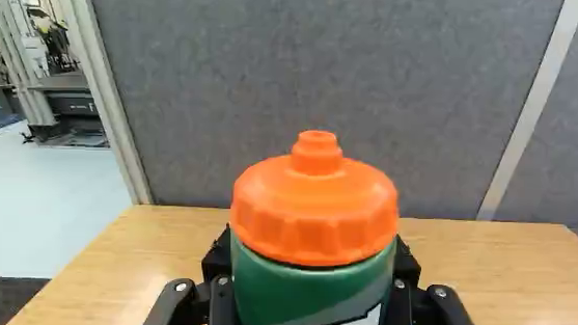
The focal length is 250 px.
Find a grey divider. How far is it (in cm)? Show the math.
Location: (228, 66)
Endpoints: (118, 87), (521, 106)
Size in the image = √((521 - 118)² + (106 - 87)²) = 403 px
Physical size ≈ 80.6 cm
Distance from the camera = focal length · physical size / size in the image = 250 · 80.6 / 403 = 50.0 cm
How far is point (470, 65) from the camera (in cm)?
45.1
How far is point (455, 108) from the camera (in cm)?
49.1
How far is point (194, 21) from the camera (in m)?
0.435
